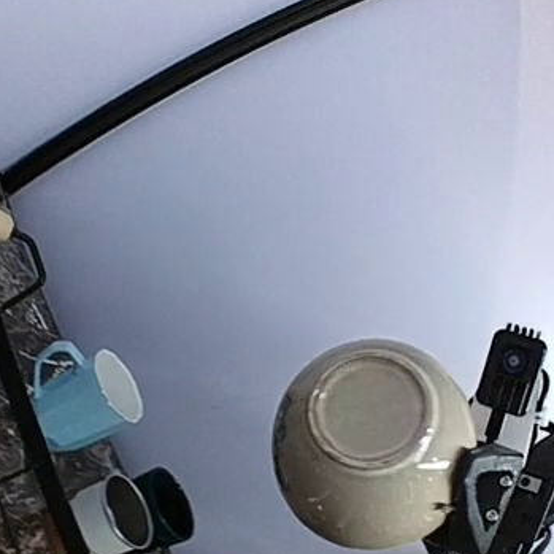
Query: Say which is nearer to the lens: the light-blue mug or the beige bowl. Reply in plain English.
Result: Between the light-blue mug and the beige bowl, the one more in the foreground is the beige bowl.
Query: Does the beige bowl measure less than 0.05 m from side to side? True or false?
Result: false
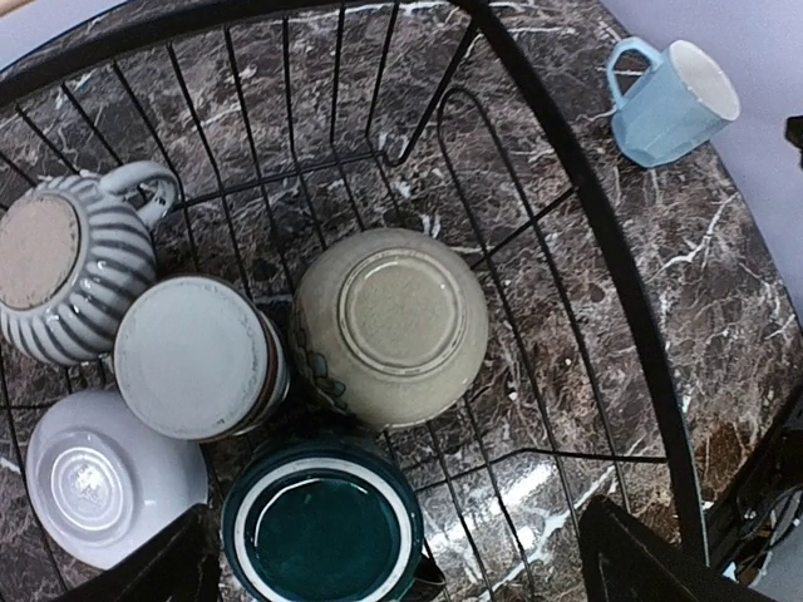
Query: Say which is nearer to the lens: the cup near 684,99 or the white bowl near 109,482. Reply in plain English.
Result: Between the cup near 684,99 and the white bowl near 109,482, the one more in the foreground is the white bowl.
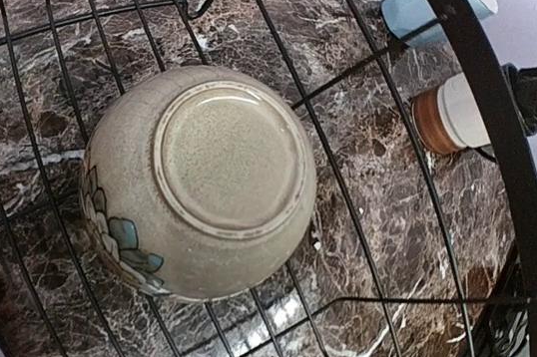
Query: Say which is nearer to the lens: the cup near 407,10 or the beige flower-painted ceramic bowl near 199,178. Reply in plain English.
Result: Between the cup near 407,10 and the beige flower-painted ceramic bowl near 199,178, the one more in the foreground is the beige flower-painted ceramic bowl.
